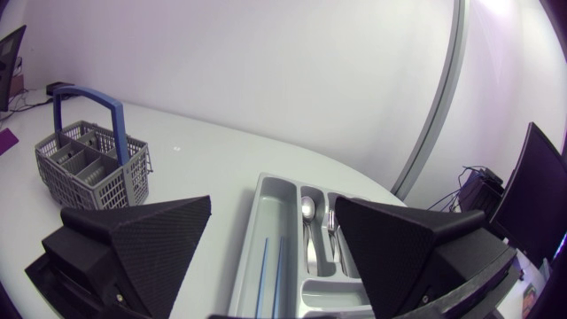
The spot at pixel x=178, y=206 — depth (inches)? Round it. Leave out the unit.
3

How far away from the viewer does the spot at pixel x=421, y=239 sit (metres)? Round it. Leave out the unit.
0.04

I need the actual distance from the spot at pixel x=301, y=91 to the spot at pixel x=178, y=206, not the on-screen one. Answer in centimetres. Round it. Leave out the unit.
74

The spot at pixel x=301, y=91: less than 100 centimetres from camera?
yes

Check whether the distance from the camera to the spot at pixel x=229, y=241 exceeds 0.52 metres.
no

